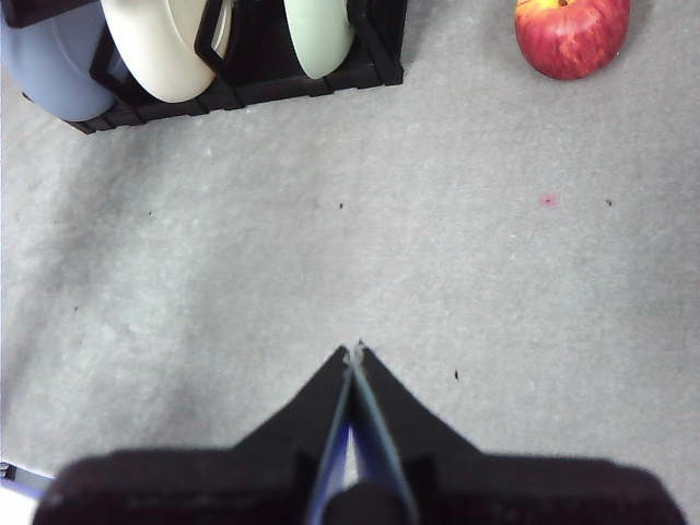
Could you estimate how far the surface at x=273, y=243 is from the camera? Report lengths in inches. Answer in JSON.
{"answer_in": 16.7}
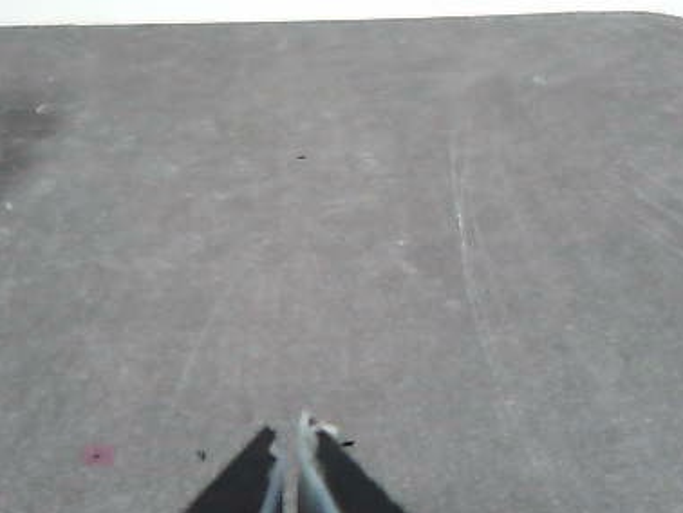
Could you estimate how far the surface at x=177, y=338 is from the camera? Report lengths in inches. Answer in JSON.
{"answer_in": 13.4}
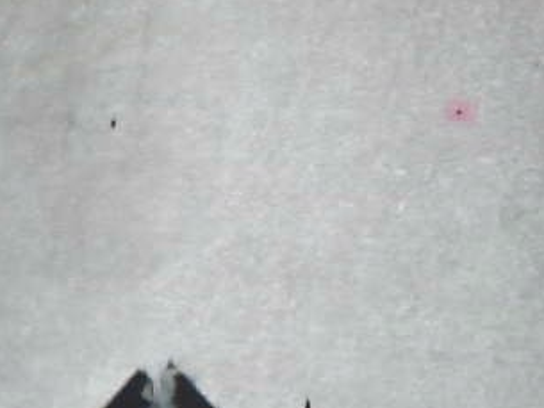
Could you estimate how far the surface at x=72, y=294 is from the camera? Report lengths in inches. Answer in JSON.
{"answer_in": 14.5}
